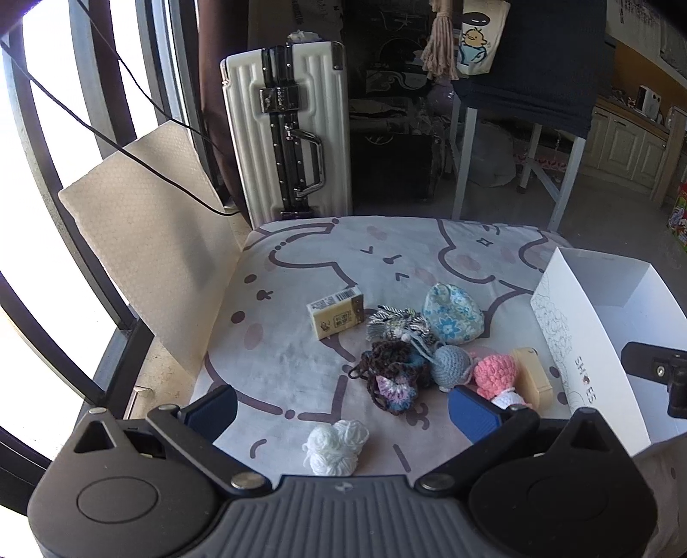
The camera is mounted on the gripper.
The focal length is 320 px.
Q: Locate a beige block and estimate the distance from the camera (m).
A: (533, 378), 0.339 m
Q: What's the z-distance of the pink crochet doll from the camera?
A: 0.337 m
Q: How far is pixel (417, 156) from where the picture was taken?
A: 0.890 m
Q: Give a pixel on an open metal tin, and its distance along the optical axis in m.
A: No open metal tin in view, so I can't say.
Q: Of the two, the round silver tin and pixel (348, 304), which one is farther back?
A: This photo doesn't show any round silver tin.
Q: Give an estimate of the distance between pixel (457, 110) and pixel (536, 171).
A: 0.367 m
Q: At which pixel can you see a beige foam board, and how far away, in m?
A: (146, 232), 0.358 m
